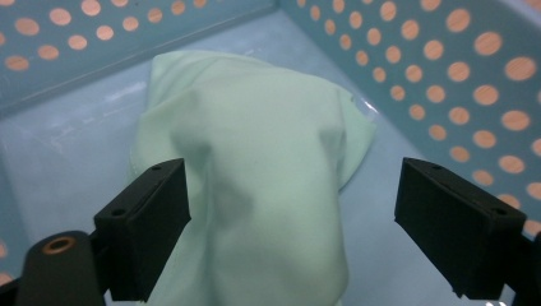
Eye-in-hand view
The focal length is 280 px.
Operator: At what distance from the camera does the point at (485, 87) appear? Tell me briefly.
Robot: The point at (485, 87) lies at roughly 11.6 centimetres from the camera.
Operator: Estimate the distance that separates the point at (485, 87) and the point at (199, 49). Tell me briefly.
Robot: The estimated distance from the point at (199, 49) to the point at (485, 87) is 15.8 centimetres.
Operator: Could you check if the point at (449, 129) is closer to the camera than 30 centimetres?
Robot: Yes.
